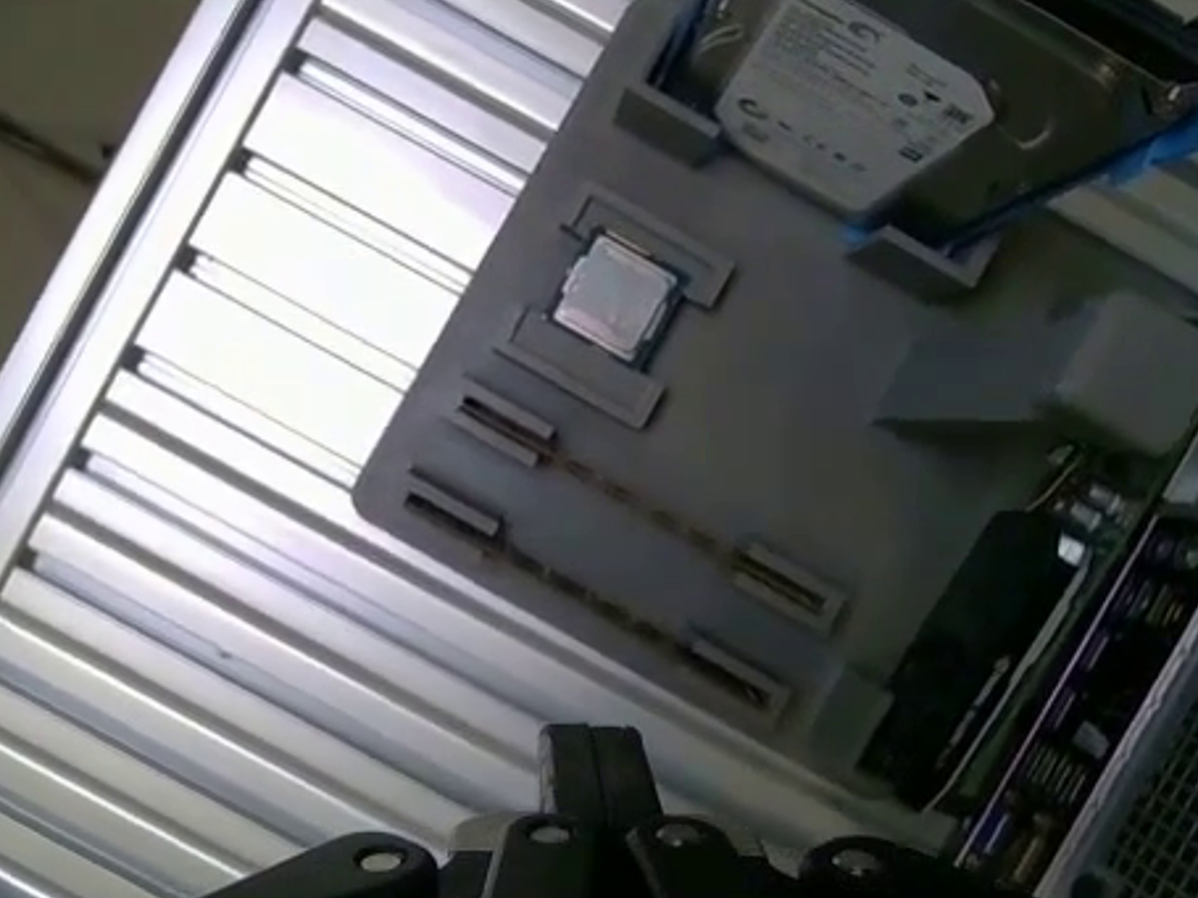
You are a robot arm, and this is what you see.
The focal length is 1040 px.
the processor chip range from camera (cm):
34.4
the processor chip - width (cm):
3.6
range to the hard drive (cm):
24.9
